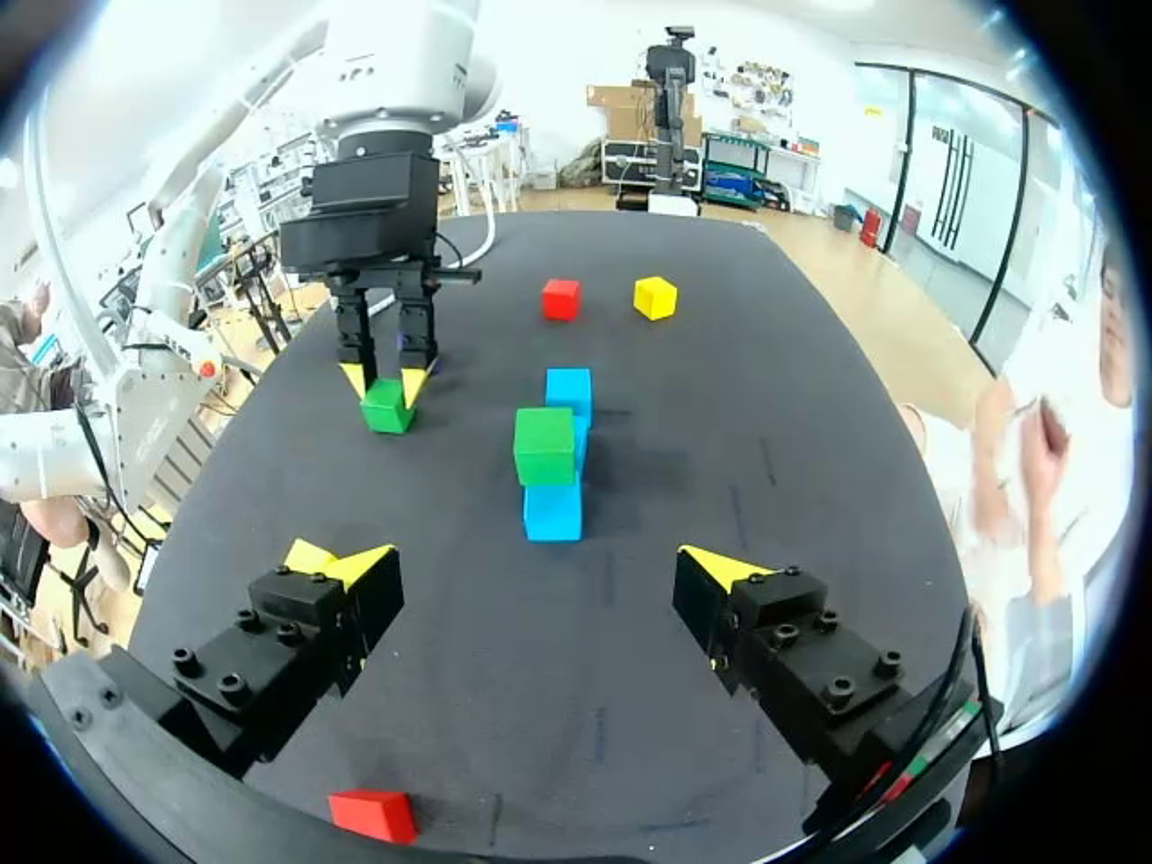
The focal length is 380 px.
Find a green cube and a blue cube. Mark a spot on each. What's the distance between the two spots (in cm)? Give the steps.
Green cube: pixel (546, 431), depth ≈ 19.0 cm
Blue cube: pixel (569, 386), depth ≈ 25.5 cm
Offset in the image plane ≈ 3.2 cm
Depth offset = 25.5 - 19.0 = 6.5 cm
Total distance = sqrt(offset in the image plane^2 + depth offset^2) = sqrt(3.2^2 + 6.5^2) = 7.2 cm
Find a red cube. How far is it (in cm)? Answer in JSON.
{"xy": [562, 292], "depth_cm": 34.4}
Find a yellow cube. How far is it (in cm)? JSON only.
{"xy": [654, 301], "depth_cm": 34.5}
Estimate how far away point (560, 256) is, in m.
0.47
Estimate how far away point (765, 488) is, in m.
0.22
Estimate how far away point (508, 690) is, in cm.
15.3
